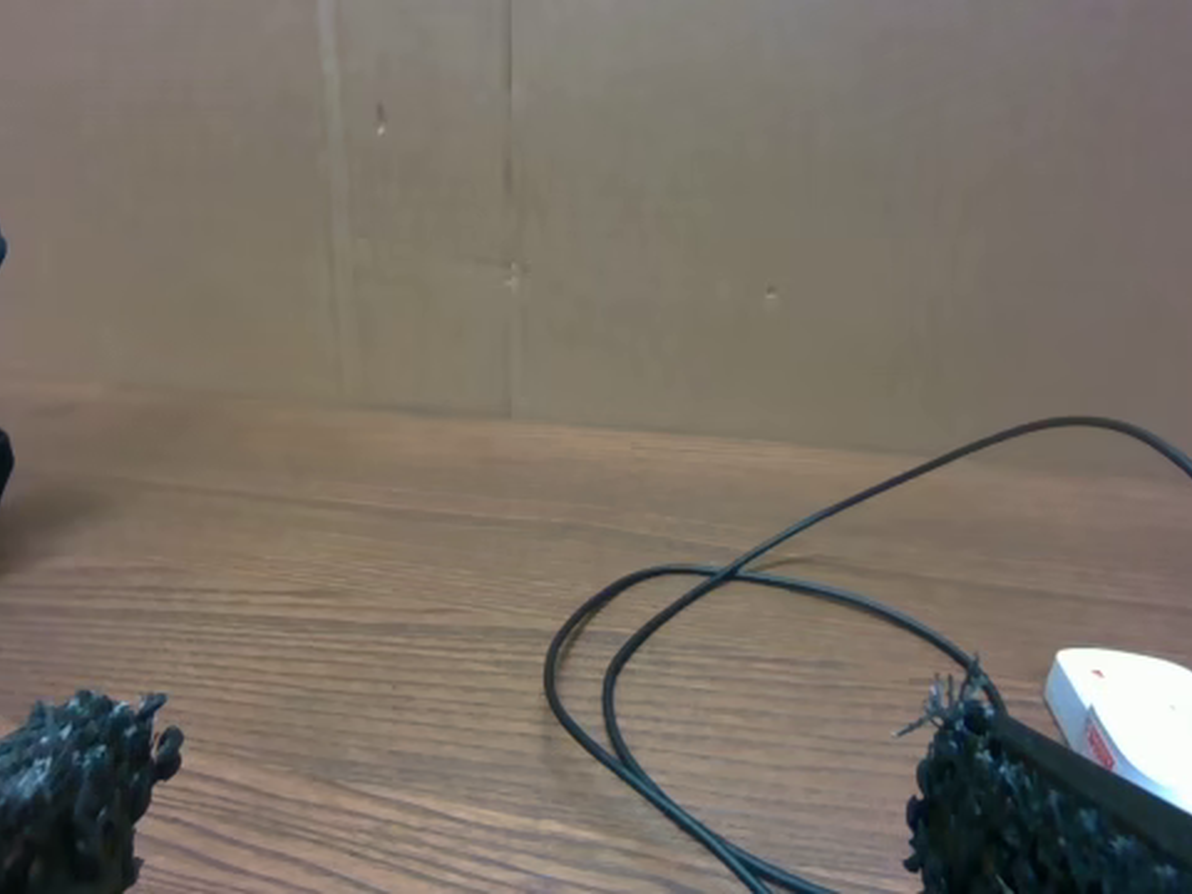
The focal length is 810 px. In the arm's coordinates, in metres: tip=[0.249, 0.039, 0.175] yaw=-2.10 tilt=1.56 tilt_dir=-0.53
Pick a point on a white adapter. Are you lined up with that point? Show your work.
White adapter: at (1143, 716)
Going straight down, the gripper lands: below the image
Offset right in the image ≈ 0.216 m
Offset up in the image ≈ 0.150 m
Image right, in the arm's axes = (cos(yaw), sin(yaw)) = (cos(-2.10), sin(-2.10)) = (-0.505, -0.863)
Image up, in the arm's axes = (-sin(yaw), cos(yaw)) = (0.863, -0.505)
Move = offset right · image right + offset up · image up = 0.216 · (-0.505, -0.863) + 0.150 · (0.863, -0.505) = (0.020, -0.262) m
Target = tip + move = (0.249, 0.039) + (0.020, -0.262) = (0.269, -0.223) m
Distance to move = √(0.020² + (-0.262)²) = 0.263 m
Lined up (within 0.02 m)? 0.263 ≥ 0.02, so no
